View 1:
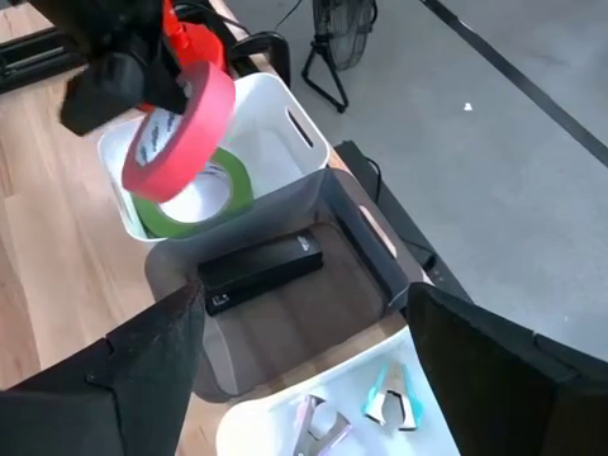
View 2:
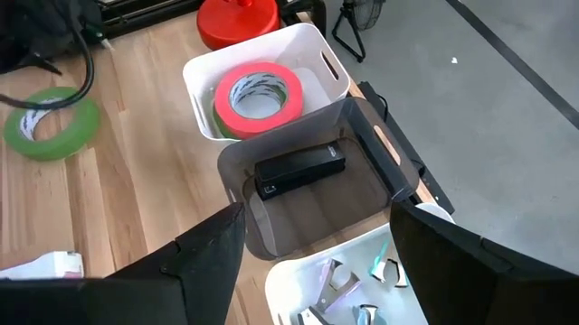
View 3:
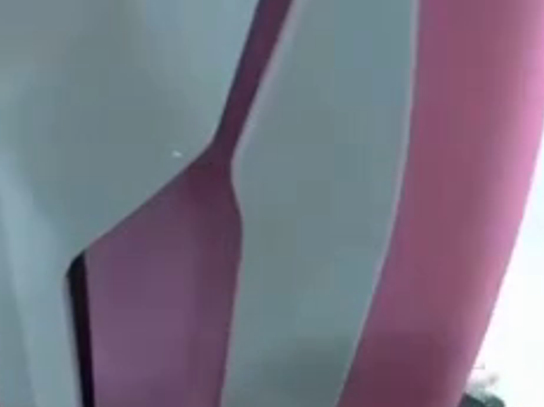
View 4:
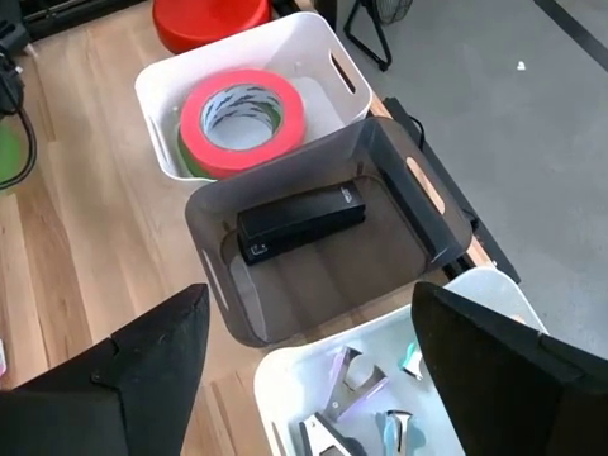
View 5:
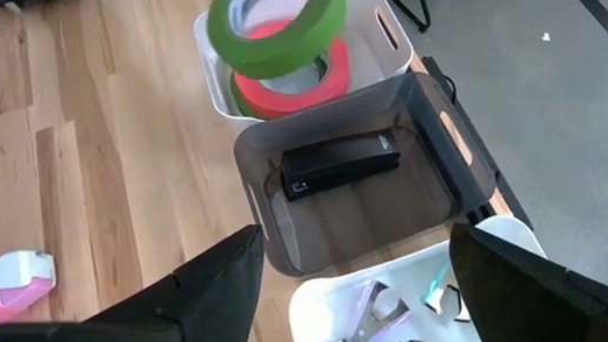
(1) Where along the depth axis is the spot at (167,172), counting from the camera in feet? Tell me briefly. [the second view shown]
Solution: Its depth is about 1.4 feet.
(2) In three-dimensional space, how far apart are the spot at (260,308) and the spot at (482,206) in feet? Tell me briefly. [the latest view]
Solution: About 0.7 feet.
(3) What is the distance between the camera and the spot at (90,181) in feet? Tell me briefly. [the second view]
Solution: Its depth is about 1.4 feet.
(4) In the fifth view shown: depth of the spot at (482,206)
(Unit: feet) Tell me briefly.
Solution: That's 1.0 feet.
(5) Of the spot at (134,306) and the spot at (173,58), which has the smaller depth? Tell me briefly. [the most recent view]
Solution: The spot at (134,306) is closest.
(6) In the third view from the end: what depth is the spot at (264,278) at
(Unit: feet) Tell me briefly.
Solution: Estimated at 0.2 feet.
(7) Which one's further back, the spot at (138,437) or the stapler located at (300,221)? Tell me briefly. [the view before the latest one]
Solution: The stapler located at (300,221) lies farther out.
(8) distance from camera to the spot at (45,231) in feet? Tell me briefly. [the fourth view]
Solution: 1.3 feet or so.
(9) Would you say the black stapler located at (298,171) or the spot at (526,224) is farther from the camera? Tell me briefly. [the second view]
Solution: I'd go with the spot at (526,224).
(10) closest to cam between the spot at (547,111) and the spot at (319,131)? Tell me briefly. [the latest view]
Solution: That's the spot at (319,131).
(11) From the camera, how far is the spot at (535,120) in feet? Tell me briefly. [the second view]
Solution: It's roughly 4.7 feet from the lens.
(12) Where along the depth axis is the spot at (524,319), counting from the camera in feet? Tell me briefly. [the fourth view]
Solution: I'd estimate 1.0 feet.
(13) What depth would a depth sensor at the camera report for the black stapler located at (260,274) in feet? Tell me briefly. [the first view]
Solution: I'd say 1.2 feet.
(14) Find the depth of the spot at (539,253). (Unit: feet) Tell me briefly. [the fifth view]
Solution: It's roughly 0.9 feet from the lens.
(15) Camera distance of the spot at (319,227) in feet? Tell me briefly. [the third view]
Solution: 0.2 feet or so.
